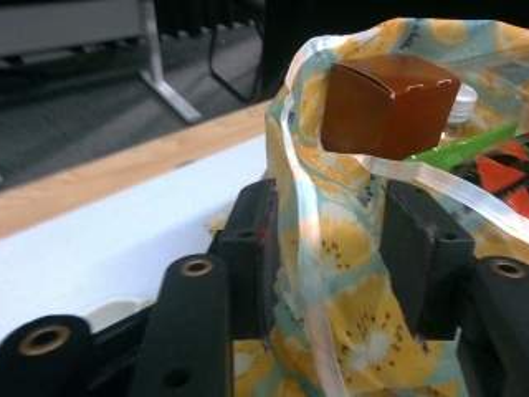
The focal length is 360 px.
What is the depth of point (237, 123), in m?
0.51
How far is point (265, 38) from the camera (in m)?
1.39
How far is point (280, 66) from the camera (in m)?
1.48
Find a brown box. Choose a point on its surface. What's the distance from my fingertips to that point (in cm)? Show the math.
Where the fingertips would meet: at (329, 205), depth ≈ 11.2 cm
Brown box: at (390, 103), depth ≈ 17.0 cm
Forward = object depth - fingertip depth = 17.0 - 11.2 = 5.8 cm
Right of the fingertips ≈ 3.4 cm
Down from the fingertips ≈ -4.7 cm
Straight-line distance = sqrt(forward^2 + right^2 + down^2) = sqrt(5.8^2 + 3.4^2 + (-4.7)^2) = 8.2 cm
